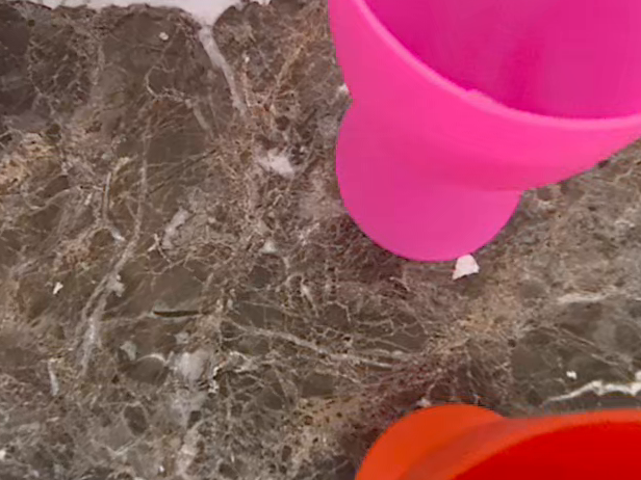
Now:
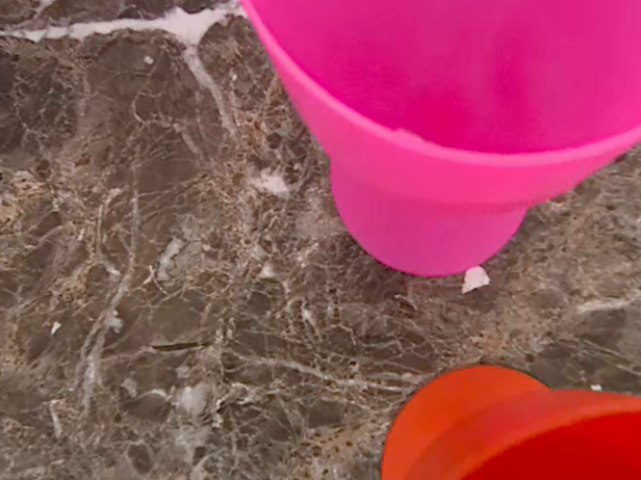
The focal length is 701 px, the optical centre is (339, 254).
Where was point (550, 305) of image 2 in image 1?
[533, 295]
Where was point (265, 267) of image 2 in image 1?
[268, 242]
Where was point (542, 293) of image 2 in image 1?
[526, 283]
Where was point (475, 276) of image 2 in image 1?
[465, 264]
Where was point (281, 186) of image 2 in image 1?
[287, 166]
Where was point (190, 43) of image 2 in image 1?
[206, 23]
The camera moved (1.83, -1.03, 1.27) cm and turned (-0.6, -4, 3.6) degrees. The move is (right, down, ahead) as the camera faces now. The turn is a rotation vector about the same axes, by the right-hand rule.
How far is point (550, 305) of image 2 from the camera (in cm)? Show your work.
In image 1: (533, 295)
Lens distortion: small
With the camera's turn undone = (533, 295) rotated by (0.6, 4, -3.6) degrees = (589, 274)
Shift in x = 589 - 550 = 39 px
Pixels from centre = 589 - 339 = 250 px
Depth = (focal length * move right - pixels from centre * move ahead) / shift = (701 * 1.83 - 250 * 1.27) / 39 = (1282.83 - 317.5) / 39 = 965.33 / 39 = 24.8 cm
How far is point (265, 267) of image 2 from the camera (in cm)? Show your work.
In image 1: (268, 242)
Lens distortion: small
With the camera's turn undone = (268, 242) rotated by (0.6, 4, -3.6) degrees = (316, 238)
Shift in x = 316 - 265 = 51 px
Pixels from centre = 316 - 339 = -23 px
Depth = (focal length * move right - pixels from centre * move ahead) / shift = (701 * 1.83 - (-23) * 1.27) / 51 = (1282.83 - (-29.21)) / 51 = 1312.04 / 51 = 25.7 cm
